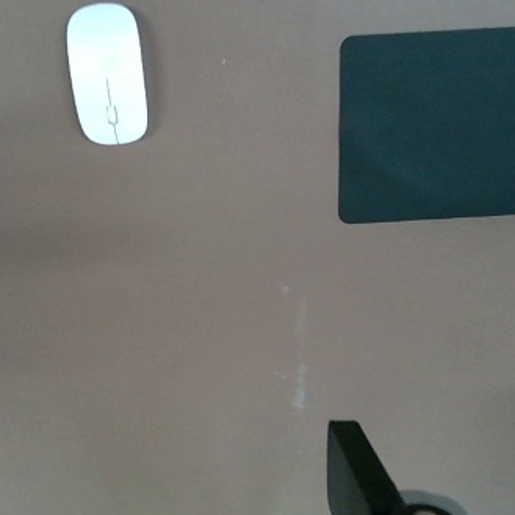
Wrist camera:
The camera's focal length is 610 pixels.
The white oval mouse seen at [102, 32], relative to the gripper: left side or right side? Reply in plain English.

In the photo, the white oval mouse seen at [102, 32] is found to the left of the gripper.

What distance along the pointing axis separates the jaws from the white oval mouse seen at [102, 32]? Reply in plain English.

Along the tool axis, the white oval mouse seen at [102, 32] sits beyond the tool tip by 34 cm.

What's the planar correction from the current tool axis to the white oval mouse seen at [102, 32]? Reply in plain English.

Aligning the claw with the white oval mouse seen at [102, 32] in gripper coordinates takes 6 cm left and 17 cm up.

